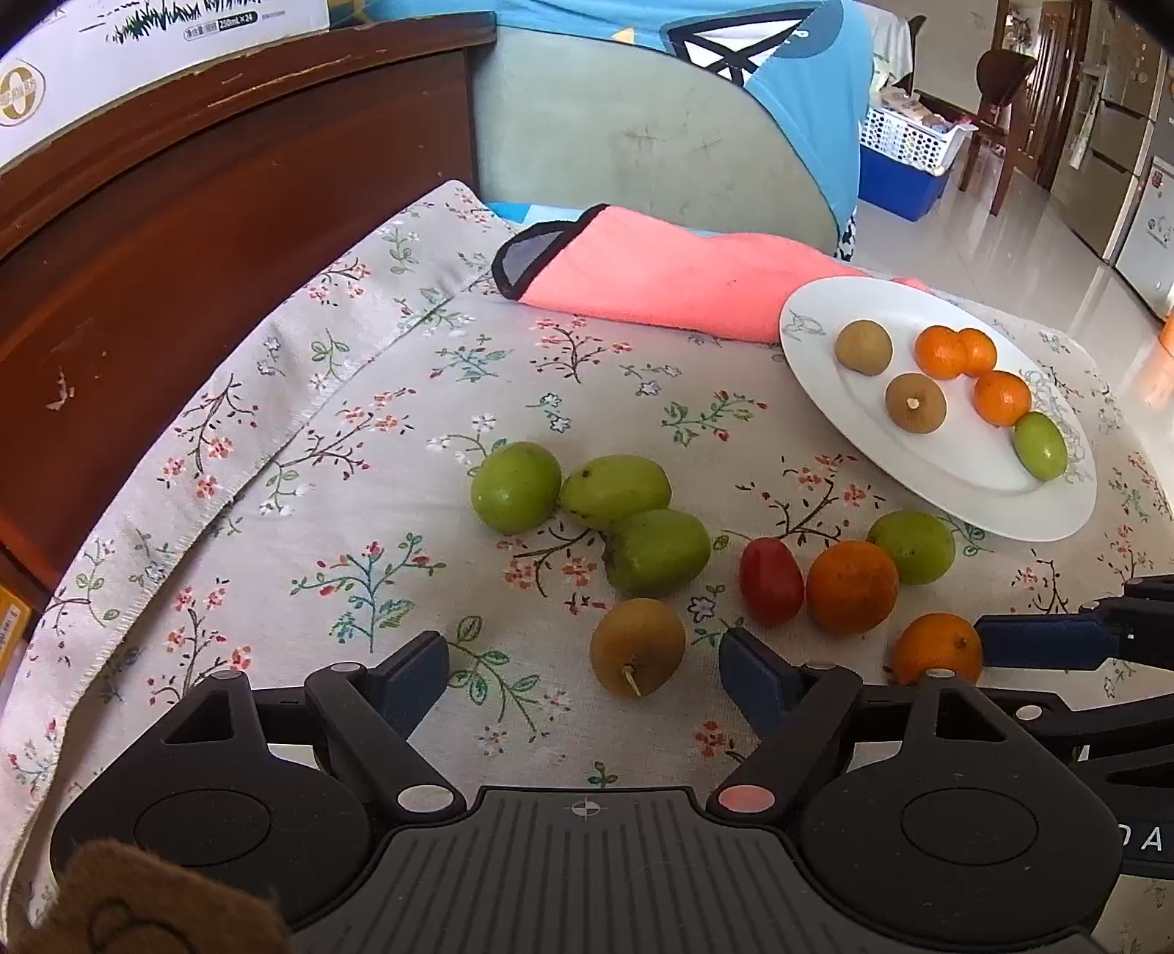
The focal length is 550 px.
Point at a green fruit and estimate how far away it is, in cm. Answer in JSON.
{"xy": [519, 478], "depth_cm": 18.5}
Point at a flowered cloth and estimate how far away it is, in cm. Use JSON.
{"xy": [307, 488], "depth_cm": 21.3}
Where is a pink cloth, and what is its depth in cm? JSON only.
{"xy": [633, 266], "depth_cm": 28.2}
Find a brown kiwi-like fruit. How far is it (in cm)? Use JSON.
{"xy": [915, 402], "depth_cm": 21.1}
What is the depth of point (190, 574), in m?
0.185
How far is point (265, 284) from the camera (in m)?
0.239
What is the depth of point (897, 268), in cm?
111.6
